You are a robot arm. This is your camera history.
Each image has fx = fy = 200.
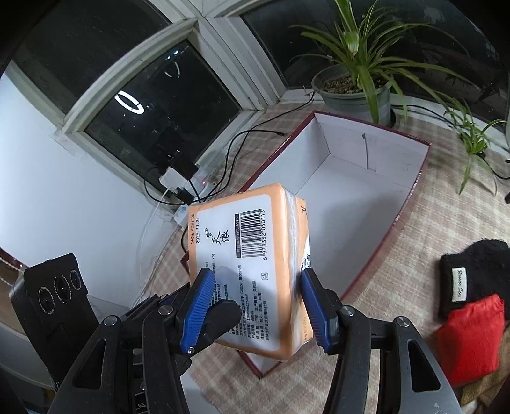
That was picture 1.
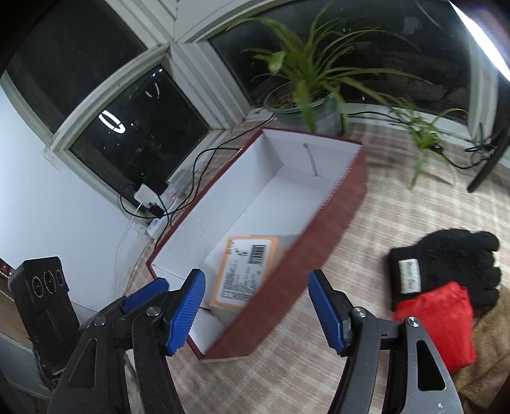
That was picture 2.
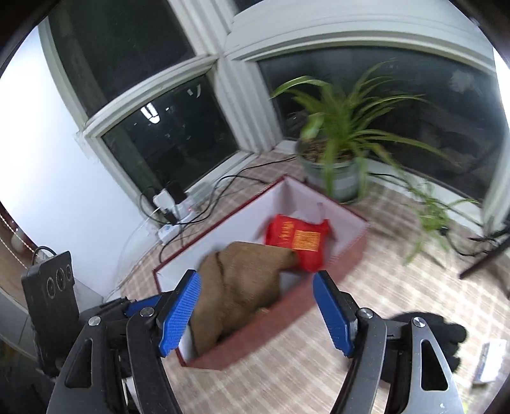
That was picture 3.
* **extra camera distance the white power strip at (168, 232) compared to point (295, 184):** 14.6cm.
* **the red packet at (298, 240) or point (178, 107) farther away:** Point (178, 107).
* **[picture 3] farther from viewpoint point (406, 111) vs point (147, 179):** Point (147, 179).
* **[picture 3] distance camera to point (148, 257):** 49.2cm.
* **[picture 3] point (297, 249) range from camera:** 30.3cm.
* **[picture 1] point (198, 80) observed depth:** 41.5cm.
